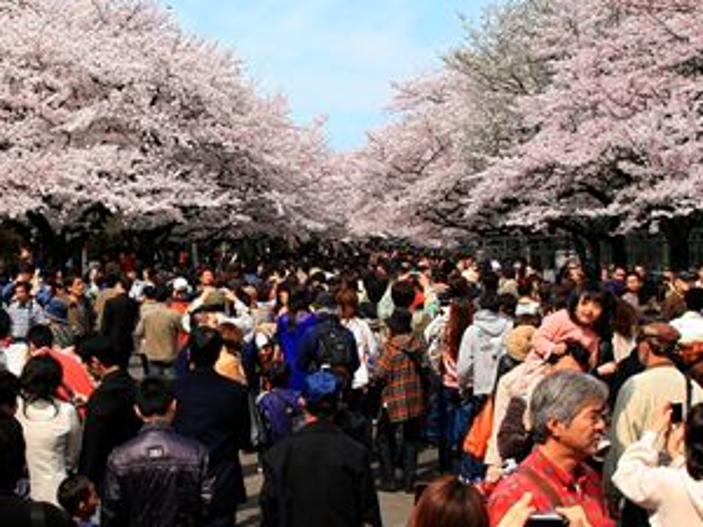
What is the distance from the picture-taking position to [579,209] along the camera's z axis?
1282 inches

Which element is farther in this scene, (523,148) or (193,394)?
(523,148)

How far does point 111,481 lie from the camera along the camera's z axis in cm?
575

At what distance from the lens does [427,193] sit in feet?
135

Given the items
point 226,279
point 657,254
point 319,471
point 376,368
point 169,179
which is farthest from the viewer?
point 657,254

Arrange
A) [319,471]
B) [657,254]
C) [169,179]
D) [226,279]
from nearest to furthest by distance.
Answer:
[319,471] < [226,279] < [169,179] < [657,254]

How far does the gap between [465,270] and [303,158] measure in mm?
22934

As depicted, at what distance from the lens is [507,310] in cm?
1150

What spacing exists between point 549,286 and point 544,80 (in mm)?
21328

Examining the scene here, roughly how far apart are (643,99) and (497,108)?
8.20 metres

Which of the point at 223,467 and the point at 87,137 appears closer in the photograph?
the point at 223,467

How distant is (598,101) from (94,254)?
17284 mm

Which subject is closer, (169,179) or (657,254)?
(169,179)

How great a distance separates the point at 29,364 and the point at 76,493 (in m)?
1.33

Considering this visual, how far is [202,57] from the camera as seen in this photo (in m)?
33.7

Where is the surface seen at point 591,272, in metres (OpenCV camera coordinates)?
(4.84, 0.18, 26.22)

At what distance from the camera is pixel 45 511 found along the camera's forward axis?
4.42 metres

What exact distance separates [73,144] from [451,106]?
14.8m

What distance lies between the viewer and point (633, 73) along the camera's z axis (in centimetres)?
2864

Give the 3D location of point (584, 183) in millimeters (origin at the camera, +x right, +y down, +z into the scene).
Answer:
(5703, -1957, 31738)

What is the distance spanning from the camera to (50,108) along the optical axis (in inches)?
1196

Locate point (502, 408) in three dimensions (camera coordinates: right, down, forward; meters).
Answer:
(0.91, 0.87, 7.80)

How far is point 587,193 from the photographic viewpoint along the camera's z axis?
32960mm
